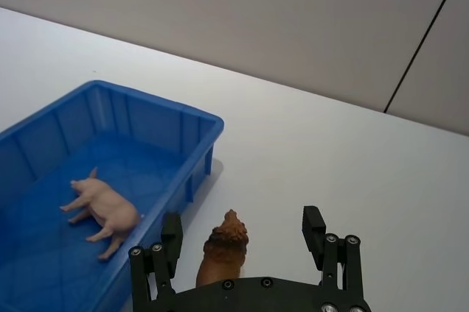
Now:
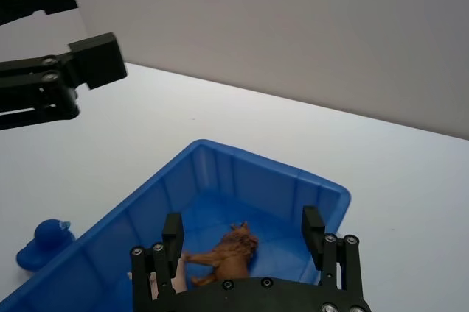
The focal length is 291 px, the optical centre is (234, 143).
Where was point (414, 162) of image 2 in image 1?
[286, 111]
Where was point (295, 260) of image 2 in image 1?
[181, 182]
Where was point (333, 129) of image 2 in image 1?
[225, 85]
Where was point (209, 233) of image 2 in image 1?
[104, 165]
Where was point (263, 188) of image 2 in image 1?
[155, 124]
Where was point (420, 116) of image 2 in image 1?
[295, 76]
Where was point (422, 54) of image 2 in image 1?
[294, 23]
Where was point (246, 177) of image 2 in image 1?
[139, 115]
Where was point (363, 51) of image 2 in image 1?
[250, 16]
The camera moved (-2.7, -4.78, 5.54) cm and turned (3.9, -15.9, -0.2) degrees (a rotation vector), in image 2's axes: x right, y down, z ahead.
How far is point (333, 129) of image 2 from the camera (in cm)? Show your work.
Same point in image 1: (225, 85)
Lens distortion: small
Corrected for the turn = (225, 85) rotated by (-3.9, 15.9, 0.2) degrees = (307, 104)
Disparity in x = 307 - 333 = -26 px
Pixels from centre = 307 - 234 = 73 px
Depth = (focal length * move right - pixels from centre * move ahead) / disparity = (291 * (-2.7) - 73 * 5.54) / (-26) = (-785.7 - 404.42) / (-26) = -1190.12 / (-26) = 45.8 cm
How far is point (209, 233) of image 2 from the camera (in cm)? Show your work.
Same point in image 1: (104, 165)
Lens distortion: small
Corrected for the turn = (104, 165) rotated by (-3.9, 15.9, 0.2) degrees = (192, 182)
Disparity in y = 182 - 233 = -51 px
Pixels from centre = 182 - 143 = 39 px
Depth = (focal length * move down - pixels from centre * move ahead) / disparity = (291 * (-4.78) - 39 * 5.54) / (-51) = (-1390.98 - 216.06) / (-51) = -1607.04 / (-51) = 31.5 cm
